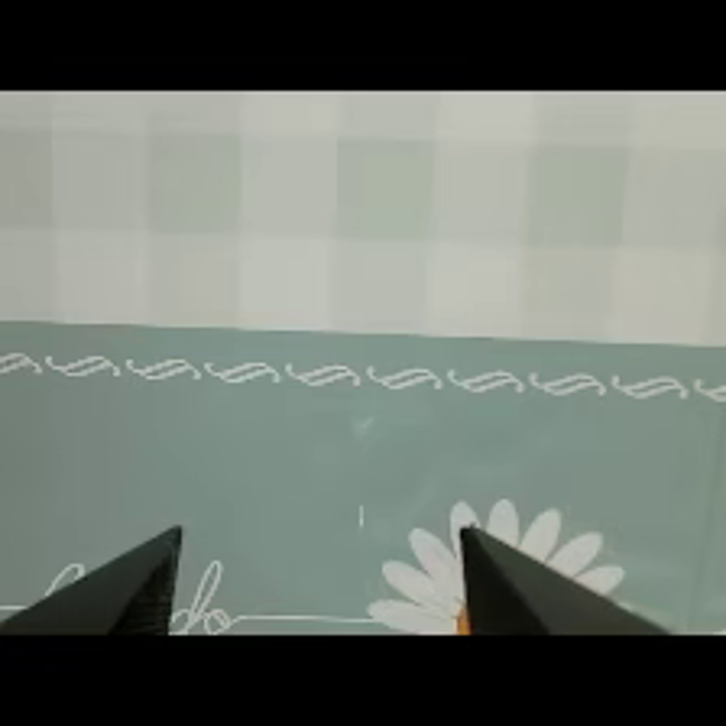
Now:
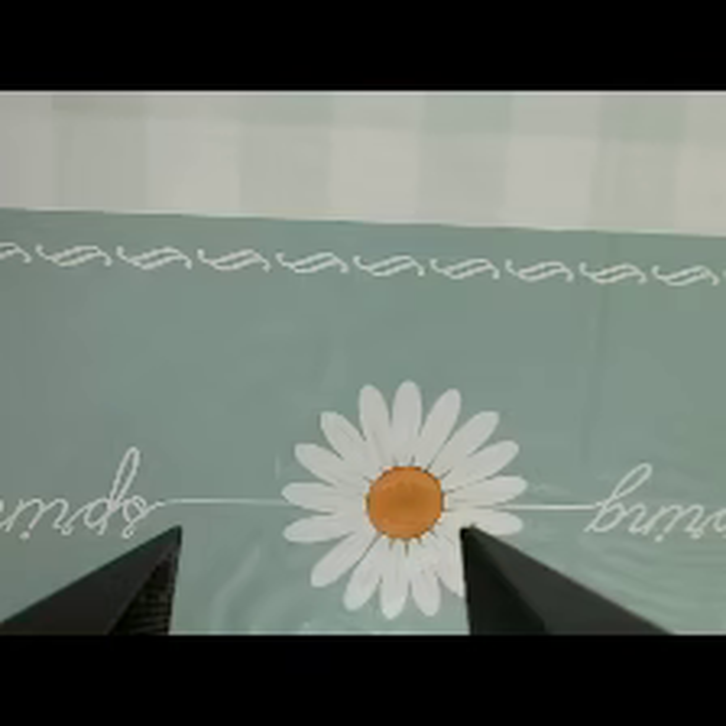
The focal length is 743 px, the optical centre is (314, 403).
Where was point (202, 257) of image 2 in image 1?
[289, 371]
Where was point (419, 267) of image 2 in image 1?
[519, 383]
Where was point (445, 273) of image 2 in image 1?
[546, 390]
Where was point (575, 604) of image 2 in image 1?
on the gripper
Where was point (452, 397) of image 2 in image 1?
[552, 516]
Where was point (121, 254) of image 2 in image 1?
[208, 368]
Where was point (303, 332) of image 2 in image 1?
[393, 447]
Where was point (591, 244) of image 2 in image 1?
[709, 360]
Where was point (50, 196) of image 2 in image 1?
[143, 312]
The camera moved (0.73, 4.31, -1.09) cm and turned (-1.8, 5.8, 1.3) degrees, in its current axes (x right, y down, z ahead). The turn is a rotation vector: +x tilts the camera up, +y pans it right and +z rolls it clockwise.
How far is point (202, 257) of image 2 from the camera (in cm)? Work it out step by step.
Same point in image 1: (289, 371)
Lens distortion: small
With the camera's turn undone = (289, 371) rotated by (1.8, -5.8, -1.3) degrees = (212, 349)
Disparity in y = 349 − 257 = 92 px
Pixels from centre = 349 − 403 = -54 px
Depth = (focal length × move down − pixels from centre × move ahead) / disparity = (743 × 4.31 − (-54) × (-1.09)) / 92 = (3202.33 − 58.86) / 92 = 3143.47 / 92 = 34.2 cm
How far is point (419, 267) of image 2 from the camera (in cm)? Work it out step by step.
Same point in image 1: (519, 383)
Lens distortion: small
With the camera's turn undone = (519, 383) rotated by (1.8, -5.8, -1.3) degrees = (439, 357)
Disparity in y = 357 − 267 = 90 px
Pixels from centre = 357 − 403 = -46 px
Depth = (focal length × move down − pixels from centre × move ahead) / disparity = (743 × 4.31 − (-46) × (-1.09)) / 90 = (3202.33 − 50.14) / 90 = 3152.19 / 90 = 35.0 cm
